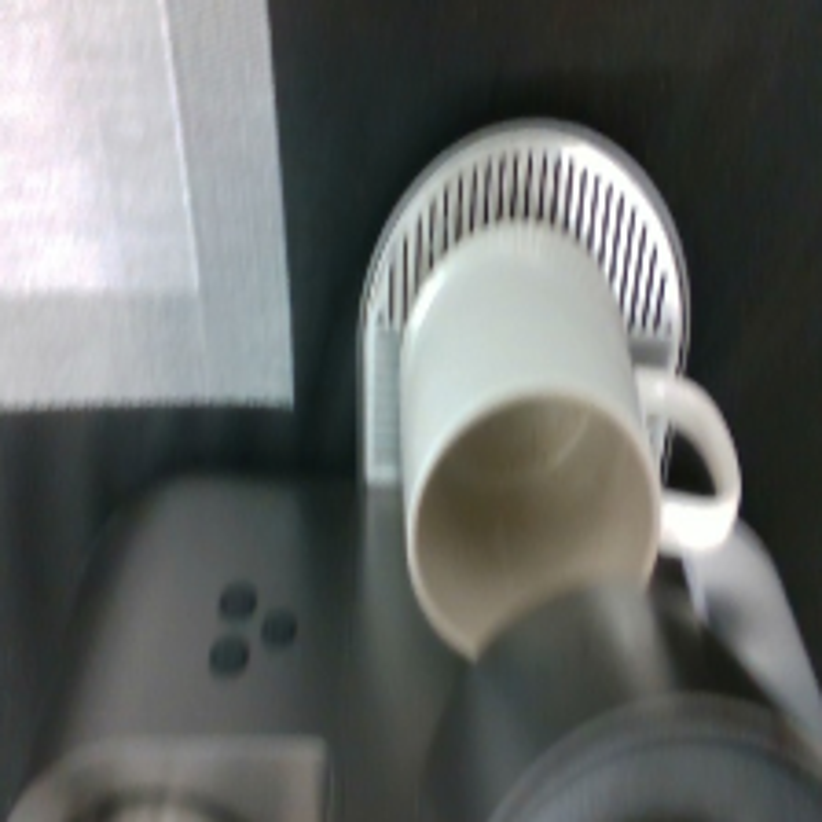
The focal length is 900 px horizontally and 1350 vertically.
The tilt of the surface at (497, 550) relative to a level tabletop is 89°.
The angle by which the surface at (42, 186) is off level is 1°.
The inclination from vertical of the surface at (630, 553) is 8°.
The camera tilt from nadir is 34°.
